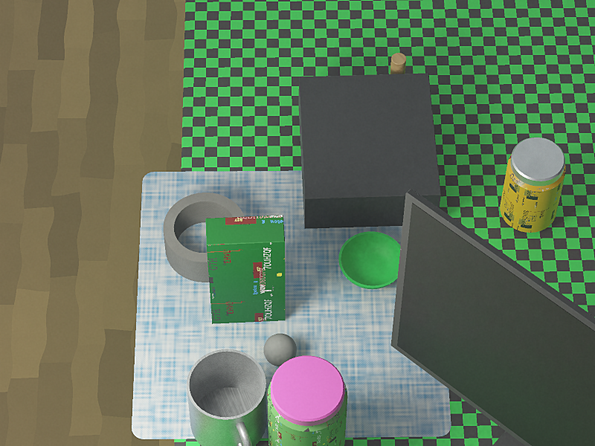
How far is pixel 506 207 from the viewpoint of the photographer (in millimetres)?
2234

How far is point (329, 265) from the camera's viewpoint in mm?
2227

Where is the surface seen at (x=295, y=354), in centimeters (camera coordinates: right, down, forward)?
(-0.2, 15.7, 213.3)

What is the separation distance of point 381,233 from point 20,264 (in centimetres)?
105.9

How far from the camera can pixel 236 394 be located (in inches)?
83.61

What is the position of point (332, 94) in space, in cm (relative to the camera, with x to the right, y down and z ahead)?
(4.4, -16.5, 228.7)

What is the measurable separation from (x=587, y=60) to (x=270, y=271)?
599 mm

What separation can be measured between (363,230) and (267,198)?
0.430 feet

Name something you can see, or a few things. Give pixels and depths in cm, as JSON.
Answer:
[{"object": "jar", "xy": [532, 184], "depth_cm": 216.6}]

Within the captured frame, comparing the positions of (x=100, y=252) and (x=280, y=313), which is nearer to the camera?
(x=280, y=313)

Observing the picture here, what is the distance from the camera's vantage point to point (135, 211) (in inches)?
124.57

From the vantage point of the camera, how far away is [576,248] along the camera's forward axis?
2243mm

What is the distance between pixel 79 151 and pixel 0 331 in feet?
1.285

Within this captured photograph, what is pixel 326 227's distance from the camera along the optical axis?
88.83 inches

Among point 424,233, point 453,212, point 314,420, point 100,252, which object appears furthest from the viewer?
point 100,252

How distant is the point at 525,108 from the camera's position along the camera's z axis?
236.3 centimetres

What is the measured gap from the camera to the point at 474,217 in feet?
7.442

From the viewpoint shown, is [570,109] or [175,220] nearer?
[175,220]
